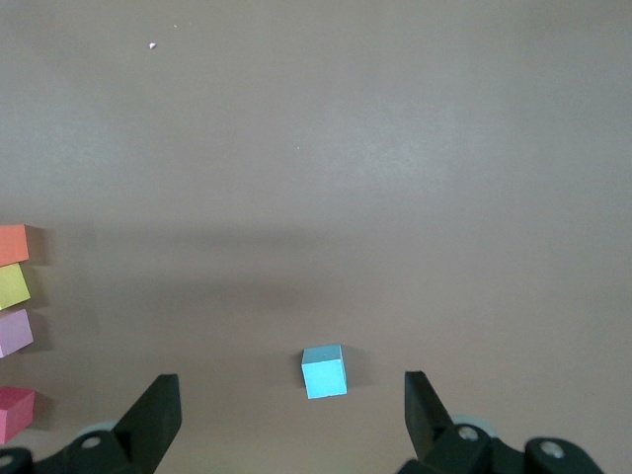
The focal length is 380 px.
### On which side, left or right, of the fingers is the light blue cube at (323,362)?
Looks like right.

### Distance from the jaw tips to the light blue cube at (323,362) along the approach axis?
Close to 39.9 centimeters.

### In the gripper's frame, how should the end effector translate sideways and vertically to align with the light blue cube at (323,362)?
Go 2.2 centimeters right and 17.7 centimeters down.

